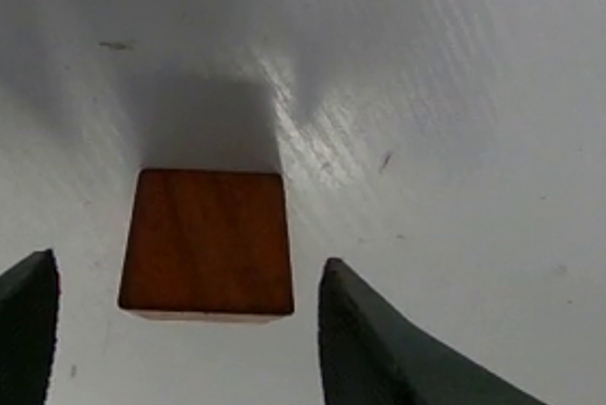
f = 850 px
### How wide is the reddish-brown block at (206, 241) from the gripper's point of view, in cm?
3.0 centimetres

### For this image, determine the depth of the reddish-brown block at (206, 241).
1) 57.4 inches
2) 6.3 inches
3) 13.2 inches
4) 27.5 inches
2

